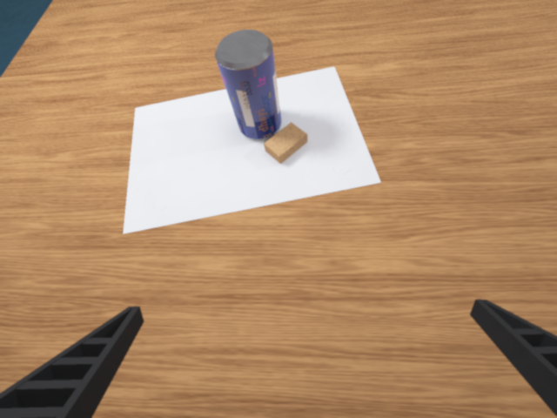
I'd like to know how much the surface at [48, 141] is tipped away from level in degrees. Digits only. 0
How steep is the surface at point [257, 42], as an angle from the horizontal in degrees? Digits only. 0
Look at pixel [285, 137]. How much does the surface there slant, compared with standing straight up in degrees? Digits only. 90
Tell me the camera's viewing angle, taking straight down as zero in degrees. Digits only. 26
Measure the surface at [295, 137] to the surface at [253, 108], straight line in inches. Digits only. 2.7
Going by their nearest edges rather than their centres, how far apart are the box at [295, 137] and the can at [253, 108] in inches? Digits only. 0.4
